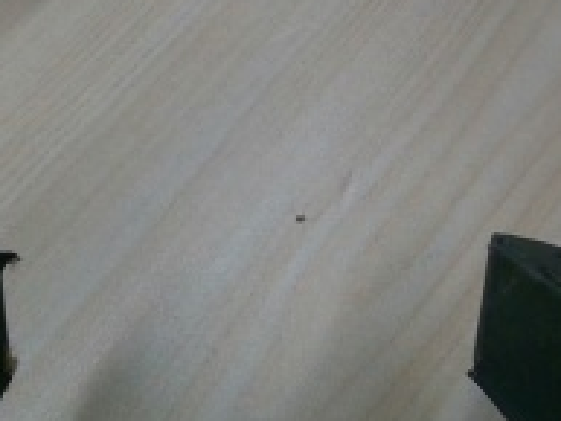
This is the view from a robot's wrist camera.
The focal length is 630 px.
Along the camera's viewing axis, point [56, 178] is 0.142 m out.
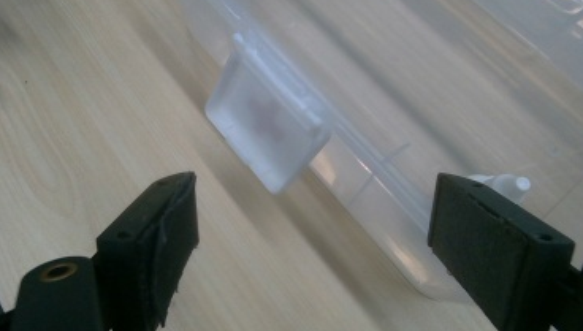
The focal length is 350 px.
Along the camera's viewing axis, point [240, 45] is 0.164 m out.
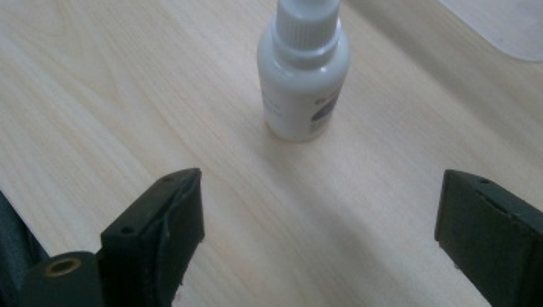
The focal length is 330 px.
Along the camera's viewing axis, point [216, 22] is 0.170 m out.
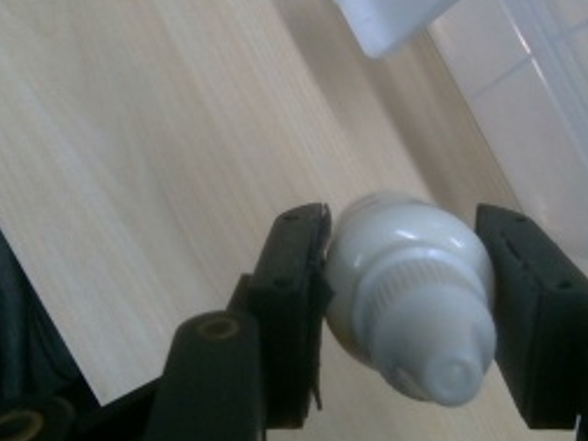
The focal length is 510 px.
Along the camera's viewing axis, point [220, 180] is 0.237 m out.
